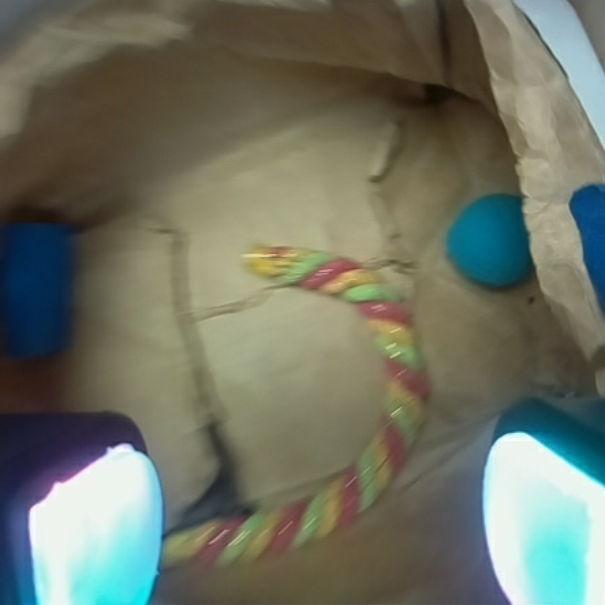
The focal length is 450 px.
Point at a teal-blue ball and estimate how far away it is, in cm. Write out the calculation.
Pixel: (490, 239)
Endpoints: (478, 198), (496, 289)
Size in pixels = √((496 - 478)² + (289 - 198)²) = 93 px
True size ≈ 4.0 cm
Depth = focal length · true size / size in pixels = 450 · 4.0 / 93 = 19.4 cm
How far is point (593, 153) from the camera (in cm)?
11.4
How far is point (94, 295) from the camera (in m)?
0.220
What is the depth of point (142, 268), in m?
0.219
